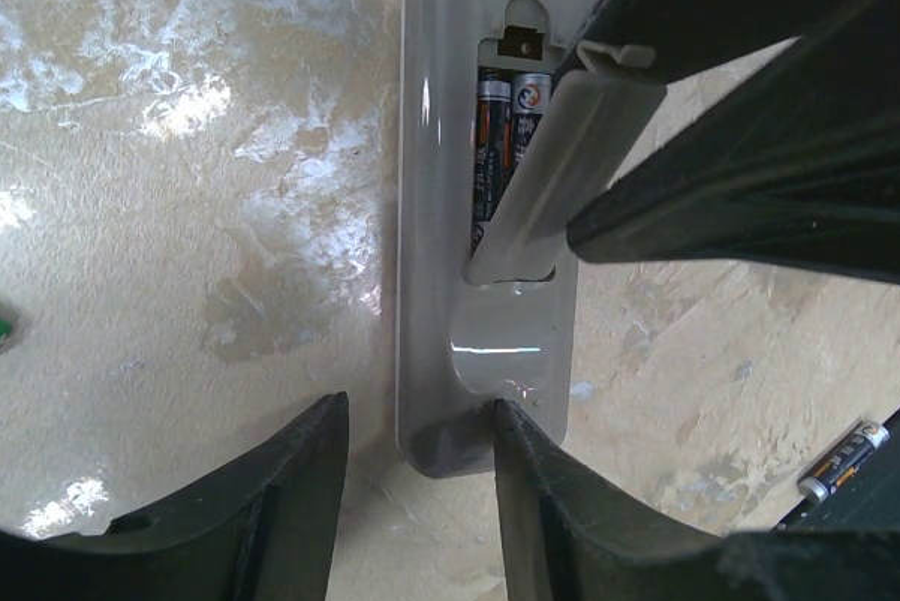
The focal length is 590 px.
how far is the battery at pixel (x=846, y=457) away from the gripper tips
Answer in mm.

191 millimeters

